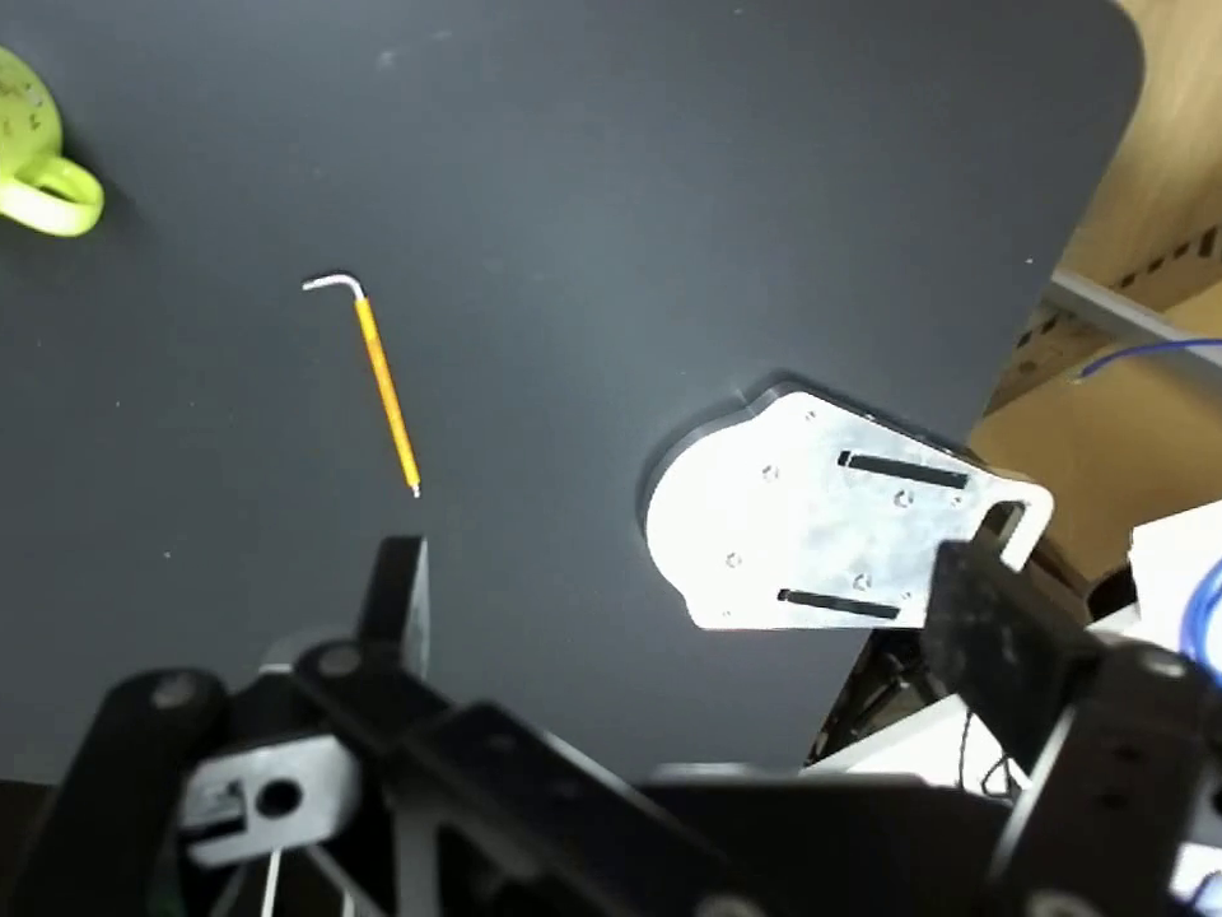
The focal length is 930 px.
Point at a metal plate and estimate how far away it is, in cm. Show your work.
Location: (805, 507)
Edges: (647, 508), (1052, 508)
Span in the image = 1052 - 647 = 405 px
Real span ≈ 29.3 cm
Depth = focal length × real span / span in the image = 930 × 29.3 / 405 = 67.3 cm
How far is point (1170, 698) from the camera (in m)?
0.11
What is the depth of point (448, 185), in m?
0.55
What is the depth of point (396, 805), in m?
0.10
